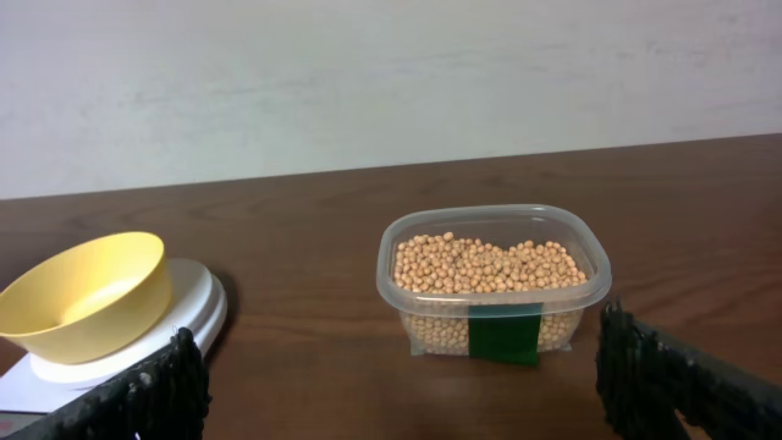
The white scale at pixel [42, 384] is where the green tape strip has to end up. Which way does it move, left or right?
left
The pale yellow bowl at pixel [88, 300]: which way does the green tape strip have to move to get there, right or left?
left
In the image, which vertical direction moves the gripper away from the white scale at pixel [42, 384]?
up
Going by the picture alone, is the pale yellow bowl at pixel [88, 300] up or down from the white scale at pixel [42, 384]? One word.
up
